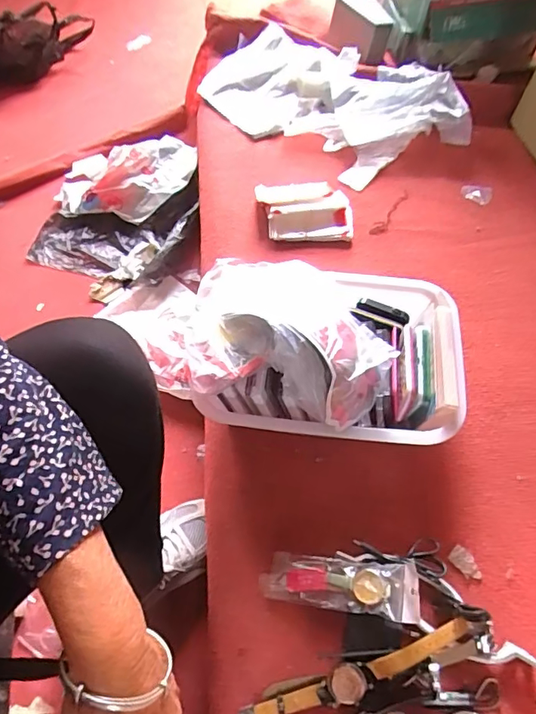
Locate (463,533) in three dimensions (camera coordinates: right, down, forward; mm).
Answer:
(207, 187, 508)

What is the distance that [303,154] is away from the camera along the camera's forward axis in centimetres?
85.9

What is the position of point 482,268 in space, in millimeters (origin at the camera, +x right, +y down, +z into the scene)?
(311, -129, 704)

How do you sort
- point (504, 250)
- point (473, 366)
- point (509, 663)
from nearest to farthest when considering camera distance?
point (509, 663)
point (473, 366)
point (504, 250)

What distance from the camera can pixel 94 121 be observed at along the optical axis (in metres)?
1.24

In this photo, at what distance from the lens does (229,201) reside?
2.639ft

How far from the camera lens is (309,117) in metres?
0.90

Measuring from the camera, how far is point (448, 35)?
97.1 cm

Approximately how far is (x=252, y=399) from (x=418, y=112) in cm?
61.4

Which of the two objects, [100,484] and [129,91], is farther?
[129,91]

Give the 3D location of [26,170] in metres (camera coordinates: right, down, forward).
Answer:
(-0.580, -0.447, 1.160)

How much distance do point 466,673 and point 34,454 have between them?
425 mm

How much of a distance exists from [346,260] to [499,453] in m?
0.35

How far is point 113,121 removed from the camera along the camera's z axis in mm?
1246

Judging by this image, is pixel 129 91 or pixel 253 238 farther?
pixel 129 91

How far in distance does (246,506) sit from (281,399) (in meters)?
0.13

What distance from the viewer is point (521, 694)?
430 mm

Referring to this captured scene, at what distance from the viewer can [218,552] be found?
1.723 feet

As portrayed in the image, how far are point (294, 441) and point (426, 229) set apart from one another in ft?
1.33

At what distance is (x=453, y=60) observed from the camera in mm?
1010

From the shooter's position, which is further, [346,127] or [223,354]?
[346,127]

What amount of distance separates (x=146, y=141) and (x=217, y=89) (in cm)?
17.8

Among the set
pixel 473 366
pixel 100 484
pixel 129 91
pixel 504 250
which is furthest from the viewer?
pixel 129 91
